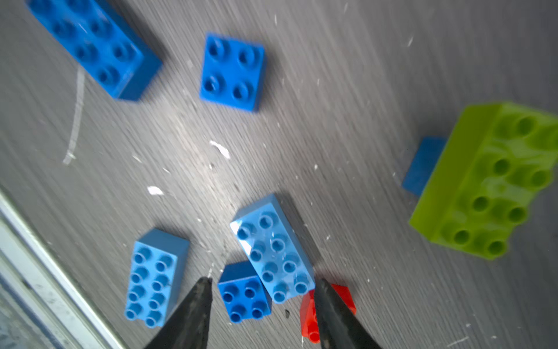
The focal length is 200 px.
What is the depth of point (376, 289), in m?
0.14
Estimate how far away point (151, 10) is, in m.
0.12
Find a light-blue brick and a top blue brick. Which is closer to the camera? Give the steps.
Light-blue brick: at (159, 255), depth ≈ 13.6 cm
Top blue brick: at (235, 61), depth ≈ 10.2 cm
Depths: 10.2 < 13.6
Closer to the camera: top blue brick
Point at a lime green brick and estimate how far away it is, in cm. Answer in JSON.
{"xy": [498, 158], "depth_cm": 8.1}
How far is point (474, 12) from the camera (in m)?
0.10
